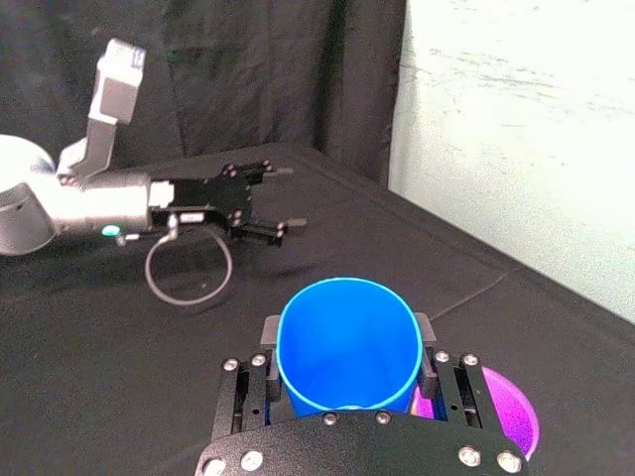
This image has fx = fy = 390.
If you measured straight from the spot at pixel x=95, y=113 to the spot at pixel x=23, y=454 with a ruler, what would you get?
9.9 in

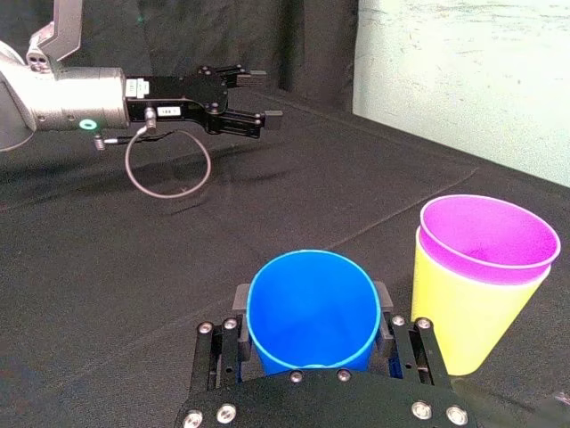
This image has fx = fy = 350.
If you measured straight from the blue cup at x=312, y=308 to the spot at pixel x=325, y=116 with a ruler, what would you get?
19.5 in

